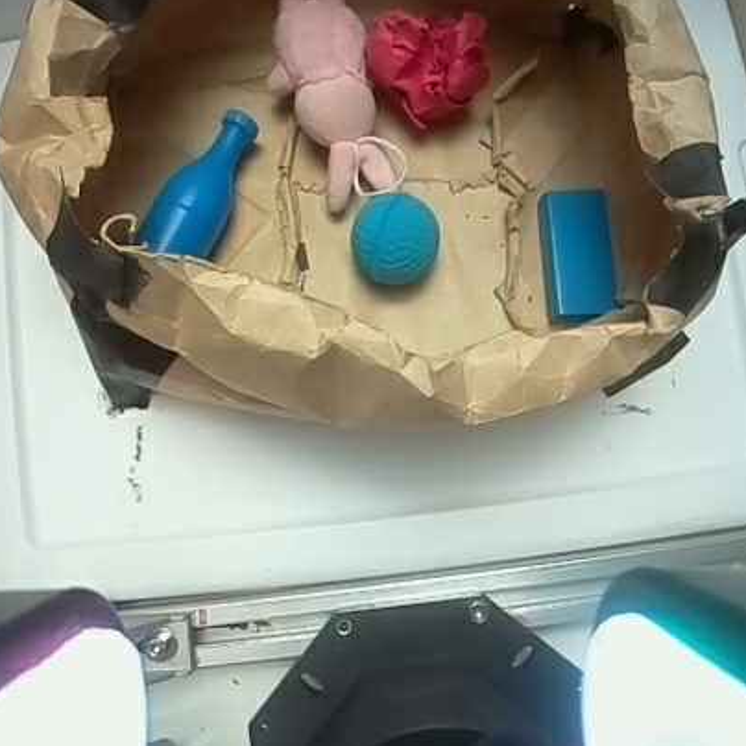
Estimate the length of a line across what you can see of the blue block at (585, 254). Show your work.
Actual size ≈ 3.2 cm
Endpoints: (545, 259), (611, 252)
Size in pixels = √((611 − 545)² + (259 − 252)²) = 66 px
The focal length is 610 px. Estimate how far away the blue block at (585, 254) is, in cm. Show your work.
Distance = focal length × actual size / size in pixels = 610 × 3.2 / 66 = 29.6 cm
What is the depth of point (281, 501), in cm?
29.5
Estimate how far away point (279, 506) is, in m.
0.295
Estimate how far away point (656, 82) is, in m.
0.200
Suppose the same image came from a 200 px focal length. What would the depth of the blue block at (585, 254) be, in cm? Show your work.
Distance = focal length × actual size / size in pixels = 200 × 3.2 / 66 = 9.7 cm
